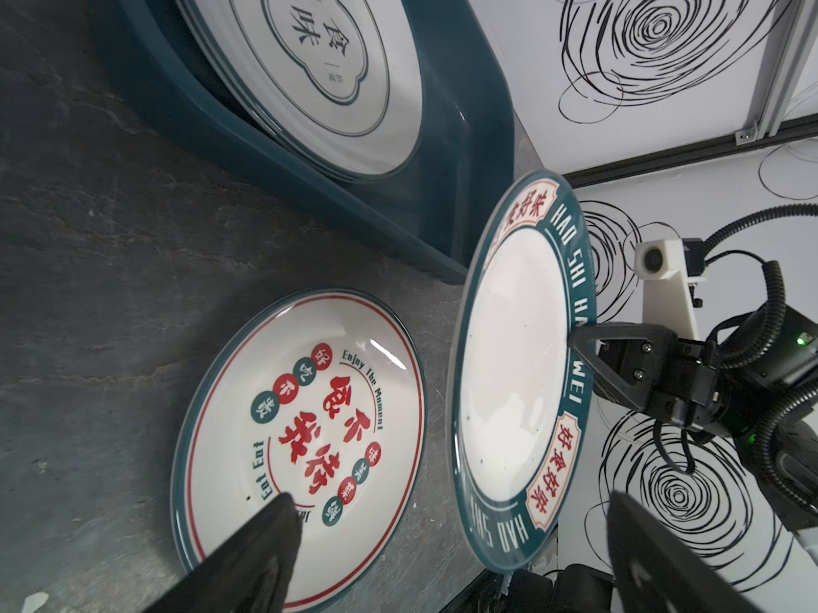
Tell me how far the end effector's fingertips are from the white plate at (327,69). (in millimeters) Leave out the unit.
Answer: 277
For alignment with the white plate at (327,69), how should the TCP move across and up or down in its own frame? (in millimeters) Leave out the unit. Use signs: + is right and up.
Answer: (-87, 123)
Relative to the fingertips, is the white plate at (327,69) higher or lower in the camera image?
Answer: higher
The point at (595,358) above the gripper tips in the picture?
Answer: yes
